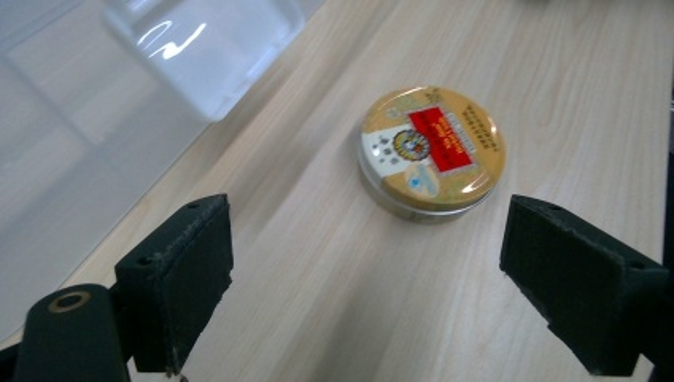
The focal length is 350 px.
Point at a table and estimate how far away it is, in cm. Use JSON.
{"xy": [318, 317], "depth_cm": 14.9}
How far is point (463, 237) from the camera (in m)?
0.169
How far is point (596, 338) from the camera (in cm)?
6.7
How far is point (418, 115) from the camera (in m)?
0.174
